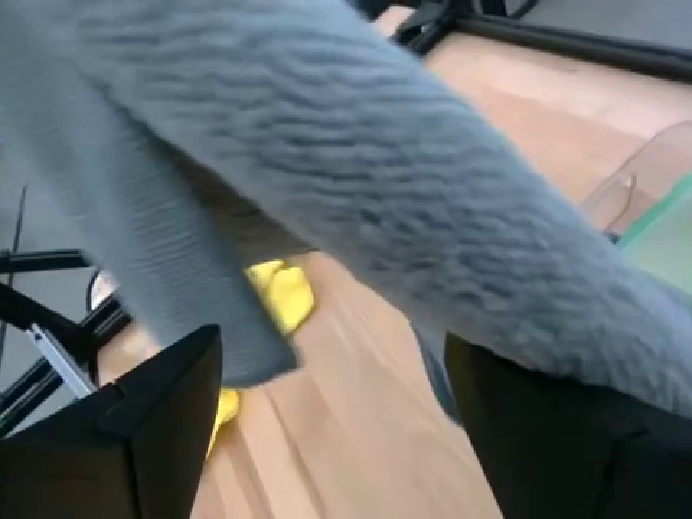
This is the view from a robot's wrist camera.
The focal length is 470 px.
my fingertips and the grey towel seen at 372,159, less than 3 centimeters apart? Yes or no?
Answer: no
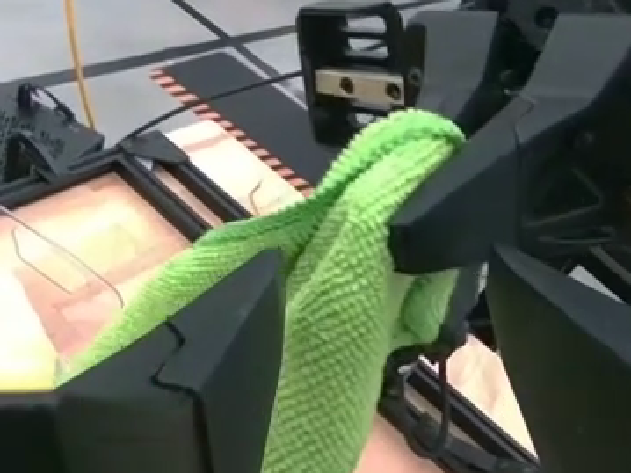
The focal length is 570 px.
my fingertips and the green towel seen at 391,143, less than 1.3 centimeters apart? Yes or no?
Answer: no
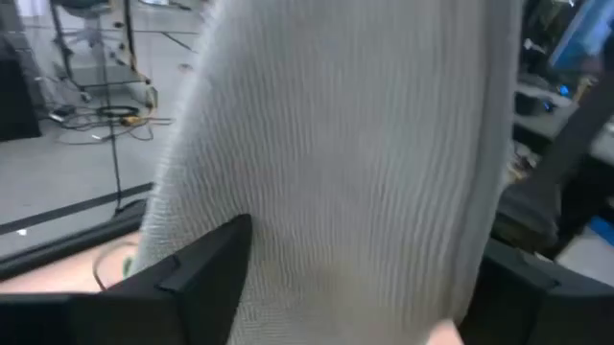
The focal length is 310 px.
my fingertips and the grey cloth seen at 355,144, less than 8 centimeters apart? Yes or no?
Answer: yes
